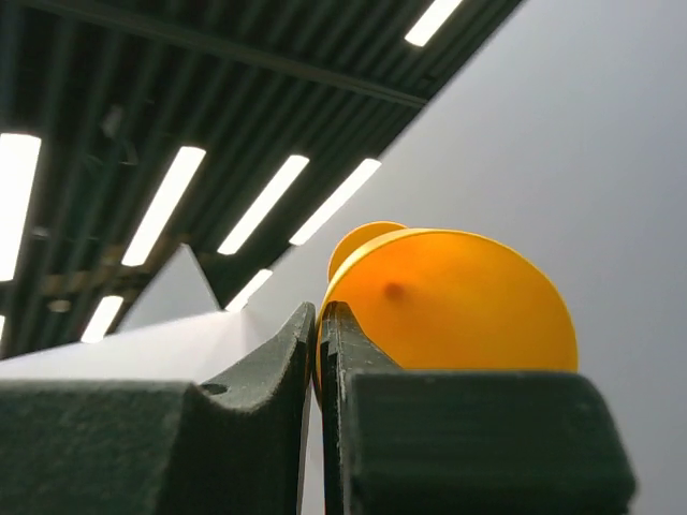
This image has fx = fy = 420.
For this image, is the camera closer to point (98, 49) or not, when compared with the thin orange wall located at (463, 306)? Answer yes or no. No.
